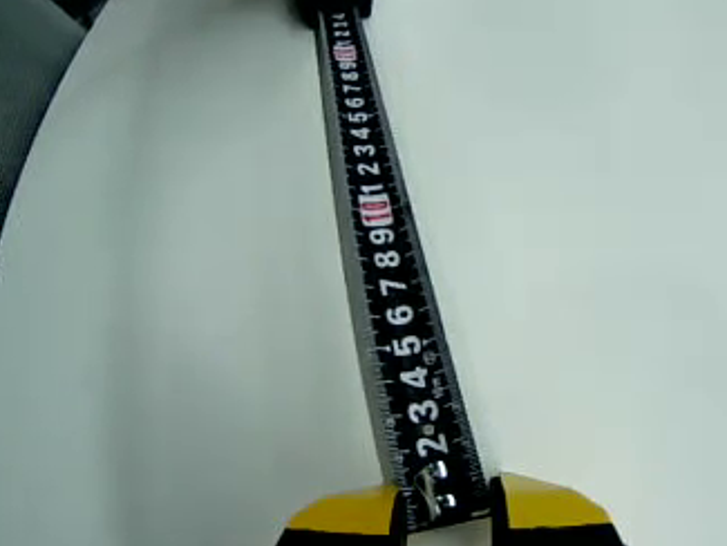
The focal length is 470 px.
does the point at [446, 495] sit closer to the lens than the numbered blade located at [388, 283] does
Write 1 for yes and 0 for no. 1
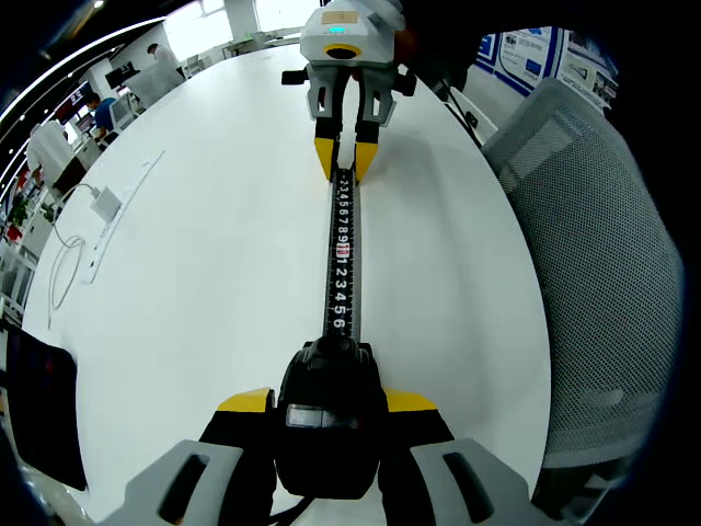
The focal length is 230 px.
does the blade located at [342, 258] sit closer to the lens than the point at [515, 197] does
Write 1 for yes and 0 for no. 1
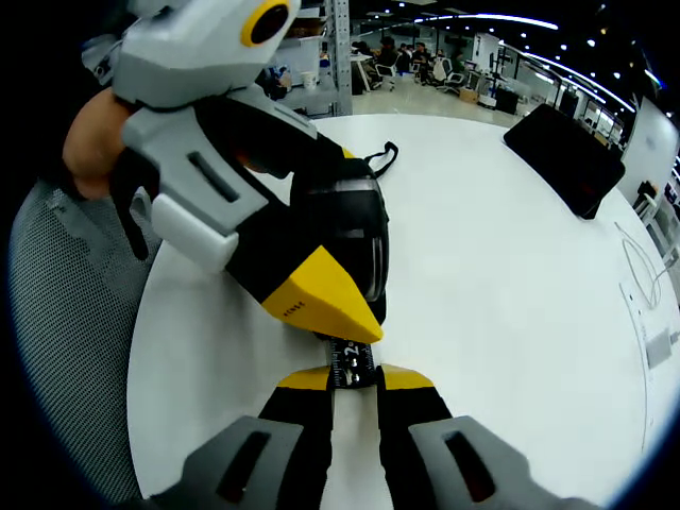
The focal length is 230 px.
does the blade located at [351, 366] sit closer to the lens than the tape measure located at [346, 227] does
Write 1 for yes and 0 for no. 0
